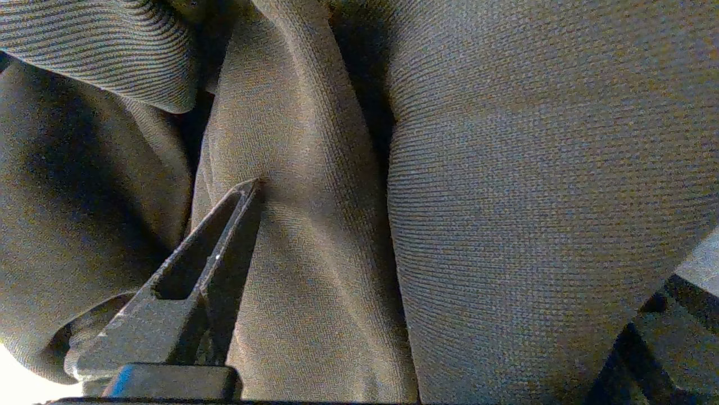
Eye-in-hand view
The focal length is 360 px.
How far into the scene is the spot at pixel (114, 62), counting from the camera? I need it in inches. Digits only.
4.5
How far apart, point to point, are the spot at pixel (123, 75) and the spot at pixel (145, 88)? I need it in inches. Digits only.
0.3
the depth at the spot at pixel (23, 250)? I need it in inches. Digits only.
7.2
